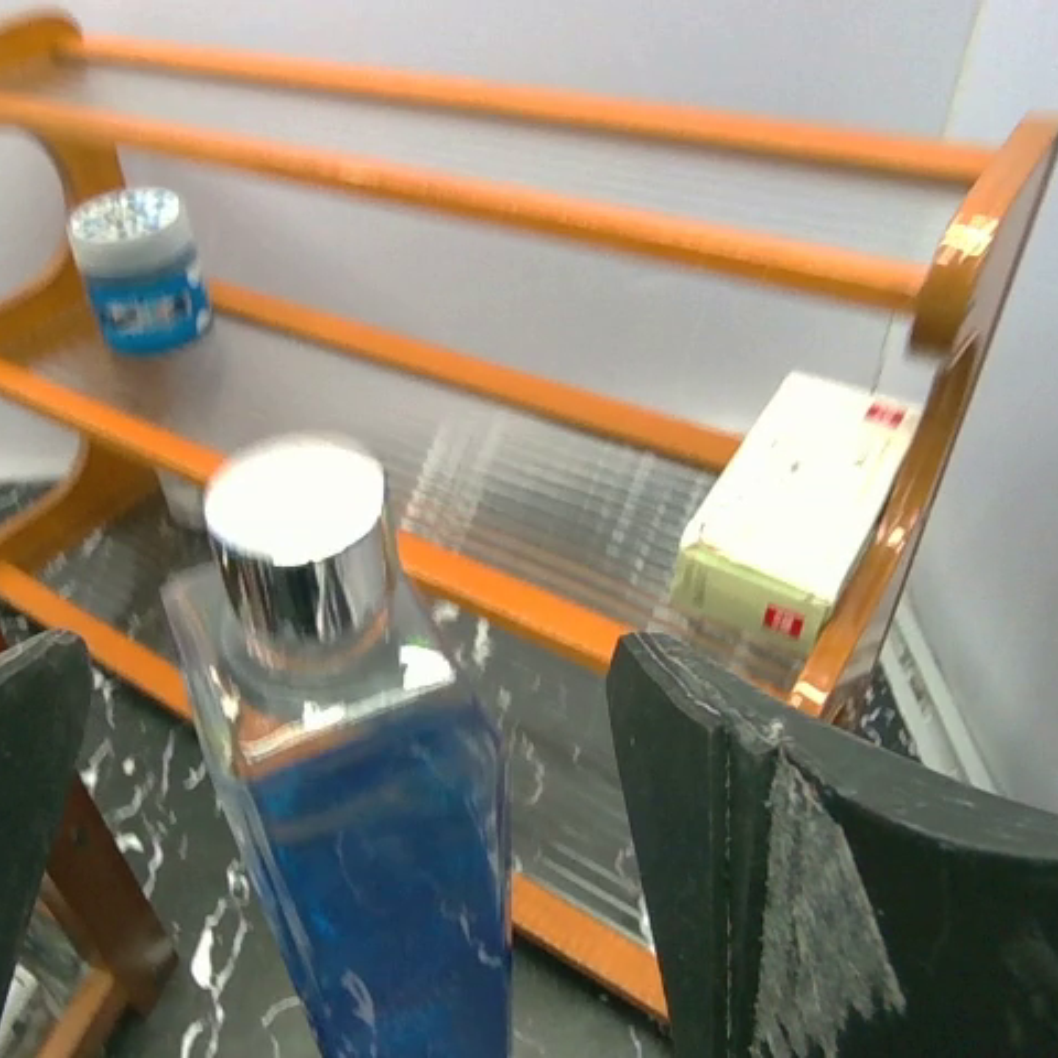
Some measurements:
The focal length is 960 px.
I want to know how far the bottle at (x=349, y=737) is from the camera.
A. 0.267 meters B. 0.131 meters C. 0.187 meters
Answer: C.
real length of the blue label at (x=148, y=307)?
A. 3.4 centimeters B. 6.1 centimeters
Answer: B.
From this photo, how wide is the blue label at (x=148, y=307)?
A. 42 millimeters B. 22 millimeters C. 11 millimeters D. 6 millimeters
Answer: A.
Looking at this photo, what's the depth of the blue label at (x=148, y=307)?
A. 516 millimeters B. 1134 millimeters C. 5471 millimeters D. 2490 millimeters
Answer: A.
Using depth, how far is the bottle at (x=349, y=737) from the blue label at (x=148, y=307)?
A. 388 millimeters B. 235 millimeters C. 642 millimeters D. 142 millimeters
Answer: A.
